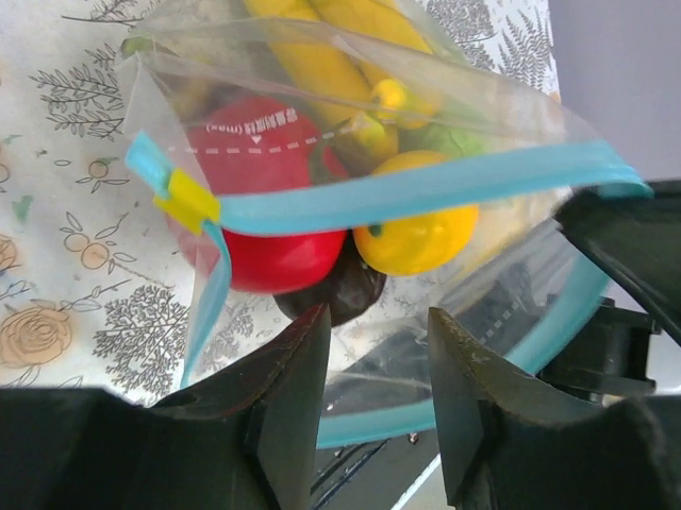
Question: By how much does the camera's distance to the spot at pixel <164, 391> exceed its distance to the spot at pixel <35, 364>?
Answer: 0.037 m

Question: By how much does the camera's distance to the spot at pixel <349, 378> exceed its distance to the spot at pixel <155, 370>?
Answer: 0.087 m

Question: By how much does the camera's distance to the spot at pixel <527, 69> exceed its distance to the spot at pixel <641, 485>?
Answer: 0.473 m

Question: Need depth of the spot at pixel <362, 329> from the camera.
Answer: 0.349 m

